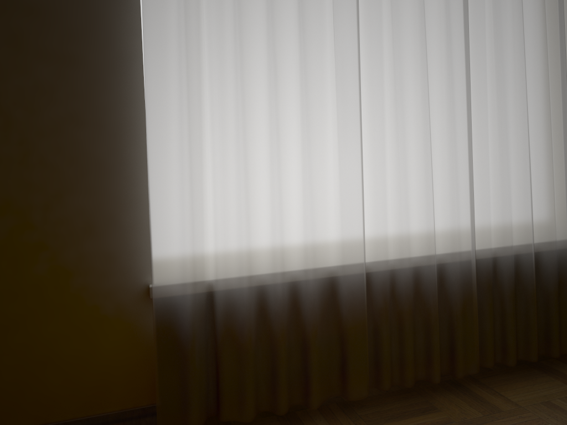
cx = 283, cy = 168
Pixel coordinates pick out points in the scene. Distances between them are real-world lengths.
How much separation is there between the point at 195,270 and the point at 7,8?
3.12ft

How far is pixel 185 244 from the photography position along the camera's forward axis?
1.48m

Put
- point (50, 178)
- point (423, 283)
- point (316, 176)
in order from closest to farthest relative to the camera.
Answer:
1. point (50, 178)
2. point (316, 176)
3. point (423, 283)

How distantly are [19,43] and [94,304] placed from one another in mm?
814

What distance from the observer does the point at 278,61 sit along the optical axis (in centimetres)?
159

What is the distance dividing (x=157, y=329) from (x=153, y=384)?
21 centimetres

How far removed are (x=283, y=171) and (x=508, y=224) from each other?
909mm

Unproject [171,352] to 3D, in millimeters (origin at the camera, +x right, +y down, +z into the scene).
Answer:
(-341, 563, 1494)

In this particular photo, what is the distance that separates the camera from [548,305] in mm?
1919

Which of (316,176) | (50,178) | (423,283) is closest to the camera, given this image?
(50,178)

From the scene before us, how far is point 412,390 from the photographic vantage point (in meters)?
1.77

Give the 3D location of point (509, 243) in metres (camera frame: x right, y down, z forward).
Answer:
(0.85, 0.28, 1.85)

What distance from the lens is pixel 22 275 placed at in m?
1.44

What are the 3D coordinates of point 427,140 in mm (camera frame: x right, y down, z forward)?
(508, -100, 1730)

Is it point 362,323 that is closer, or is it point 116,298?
point 116,298

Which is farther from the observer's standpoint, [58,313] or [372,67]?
[372,67]

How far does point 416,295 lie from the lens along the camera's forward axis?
1764 mm

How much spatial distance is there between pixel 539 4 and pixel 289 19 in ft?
3.38

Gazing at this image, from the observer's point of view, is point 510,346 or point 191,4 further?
point 510,346

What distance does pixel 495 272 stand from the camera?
74.0 inches

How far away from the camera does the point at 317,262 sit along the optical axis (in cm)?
162

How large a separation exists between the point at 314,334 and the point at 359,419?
1.03 ft

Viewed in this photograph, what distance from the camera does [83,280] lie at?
1.49 metres
